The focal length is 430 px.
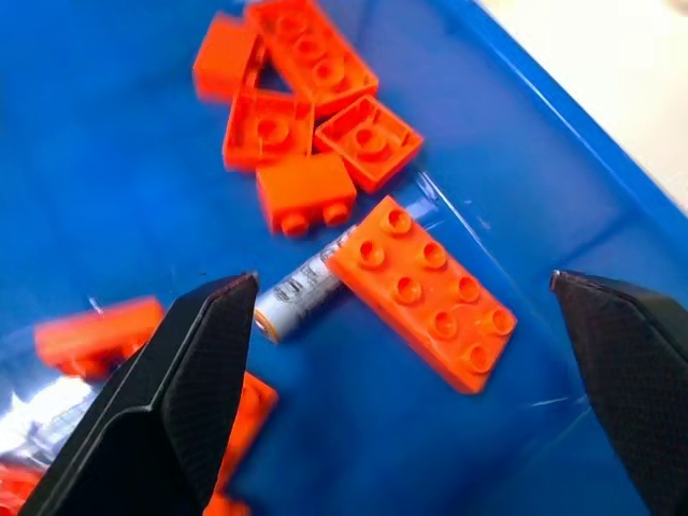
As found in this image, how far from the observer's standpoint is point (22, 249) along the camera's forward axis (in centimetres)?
13.3

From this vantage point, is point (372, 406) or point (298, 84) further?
point (298, 84)

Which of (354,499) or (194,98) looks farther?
(194,98)

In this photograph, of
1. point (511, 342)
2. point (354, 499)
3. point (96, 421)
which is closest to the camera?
point (96, 421)

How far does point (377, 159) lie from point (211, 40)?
8.2 cm

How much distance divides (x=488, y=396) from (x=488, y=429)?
10 millimetres

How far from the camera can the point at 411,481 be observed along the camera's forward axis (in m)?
0.124

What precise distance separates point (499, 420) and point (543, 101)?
0.100m

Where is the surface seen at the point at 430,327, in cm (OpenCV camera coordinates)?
(2.8, 2.2, 13.1)

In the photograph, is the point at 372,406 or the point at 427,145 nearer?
the point at 372,406

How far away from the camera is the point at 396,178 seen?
170 mm

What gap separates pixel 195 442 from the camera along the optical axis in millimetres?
66

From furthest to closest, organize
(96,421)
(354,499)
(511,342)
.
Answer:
(511,342)
(354,499)
(96,421)

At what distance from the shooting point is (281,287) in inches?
5.19

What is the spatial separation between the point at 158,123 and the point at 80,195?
0.040 m

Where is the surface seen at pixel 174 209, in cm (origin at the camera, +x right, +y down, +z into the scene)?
(-5.8, -1.7, 14.8)

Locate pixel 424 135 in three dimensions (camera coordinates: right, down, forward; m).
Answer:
(0.033, -0.047, 0.164)

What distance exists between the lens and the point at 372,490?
120 mm

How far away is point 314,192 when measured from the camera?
0.148 metres

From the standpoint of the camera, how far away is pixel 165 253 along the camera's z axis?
0.462 feet

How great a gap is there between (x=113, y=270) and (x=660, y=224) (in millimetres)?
161

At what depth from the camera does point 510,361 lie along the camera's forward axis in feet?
0.481
